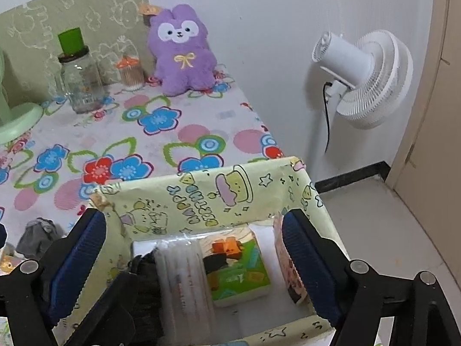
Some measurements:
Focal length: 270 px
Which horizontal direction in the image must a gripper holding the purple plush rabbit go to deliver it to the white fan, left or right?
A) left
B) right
B) right
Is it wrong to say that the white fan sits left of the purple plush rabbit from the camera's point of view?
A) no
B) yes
B) yes
